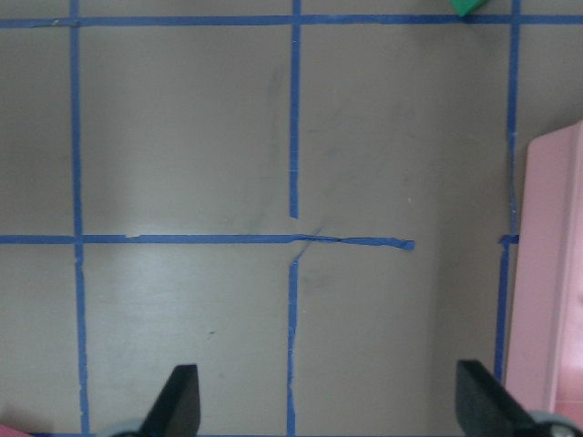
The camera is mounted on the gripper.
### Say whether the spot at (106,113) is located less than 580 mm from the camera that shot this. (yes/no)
yes

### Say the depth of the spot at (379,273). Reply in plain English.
The camera is separated from the spot at (379,273) by 476 mm.

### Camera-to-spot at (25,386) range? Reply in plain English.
Seen from the camera, the spot at (25,386) lies at a depth of 494 mm.

